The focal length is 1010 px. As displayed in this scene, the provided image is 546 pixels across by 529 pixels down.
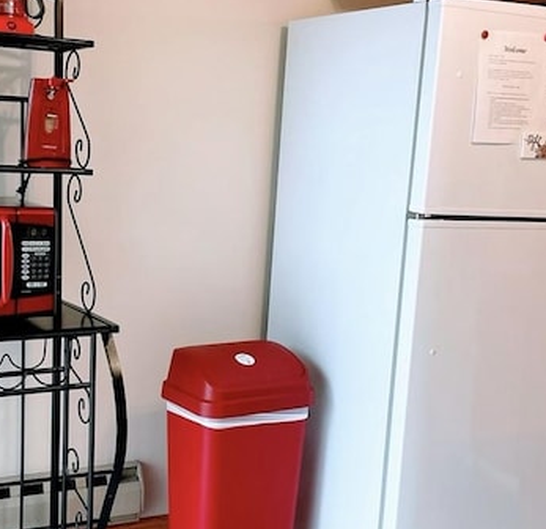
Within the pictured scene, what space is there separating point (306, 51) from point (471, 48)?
650mm

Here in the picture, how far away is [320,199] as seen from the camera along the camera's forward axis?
3.08 meters

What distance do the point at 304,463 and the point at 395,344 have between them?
60 centimetres

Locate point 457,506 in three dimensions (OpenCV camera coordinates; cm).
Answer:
(53, 69, 287)

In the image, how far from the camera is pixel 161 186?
313 cm

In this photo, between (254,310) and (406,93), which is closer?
(406,93)

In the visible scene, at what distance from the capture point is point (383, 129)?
281 centimetres

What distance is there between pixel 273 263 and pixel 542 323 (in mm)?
888

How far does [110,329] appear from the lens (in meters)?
2.53

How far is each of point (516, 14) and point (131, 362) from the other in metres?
1.51

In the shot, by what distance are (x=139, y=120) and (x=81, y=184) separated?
0.27 metres

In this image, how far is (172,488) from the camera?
294 centimetres

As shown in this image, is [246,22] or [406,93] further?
[246,22]

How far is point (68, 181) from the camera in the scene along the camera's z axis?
2947 mm

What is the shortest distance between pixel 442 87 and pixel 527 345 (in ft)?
2.60

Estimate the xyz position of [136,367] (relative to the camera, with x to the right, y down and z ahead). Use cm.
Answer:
(-43, 33, 317)

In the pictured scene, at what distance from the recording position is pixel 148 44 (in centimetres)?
305

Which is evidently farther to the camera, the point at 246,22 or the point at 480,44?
the point at 246,22

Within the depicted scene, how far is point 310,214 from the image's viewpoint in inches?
123

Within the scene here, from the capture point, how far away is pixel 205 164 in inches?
126

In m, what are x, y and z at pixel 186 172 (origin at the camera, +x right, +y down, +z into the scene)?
(-0.27, -0.29, 3.18)
